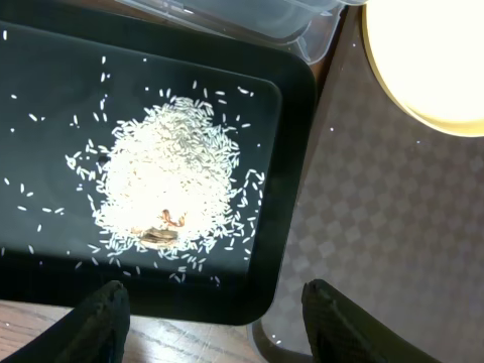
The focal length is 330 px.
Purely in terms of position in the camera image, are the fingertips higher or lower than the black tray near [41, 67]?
The fingertips are lower in the camera image.
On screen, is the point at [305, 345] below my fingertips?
Yes.
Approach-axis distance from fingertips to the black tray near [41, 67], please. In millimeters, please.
Roughly 165 mm ahead of the tips.
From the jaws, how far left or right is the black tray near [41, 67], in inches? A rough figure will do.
5 in left.
